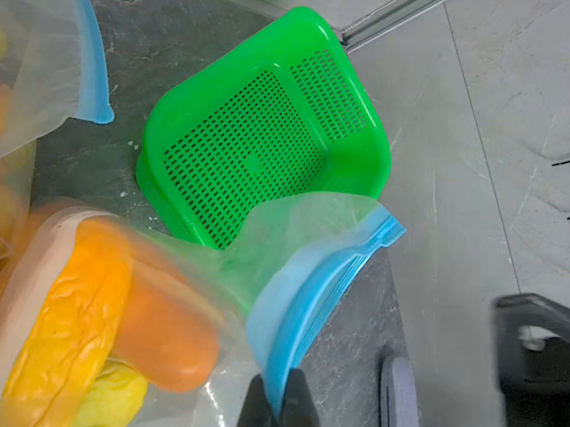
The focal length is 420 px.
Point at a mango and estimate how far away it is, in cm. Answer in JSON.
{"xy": [60, 344], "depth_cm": 19.3}
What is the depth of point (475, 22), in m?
0.73
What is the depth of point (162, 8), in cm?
53.1
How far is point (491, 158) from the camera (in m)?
0.71
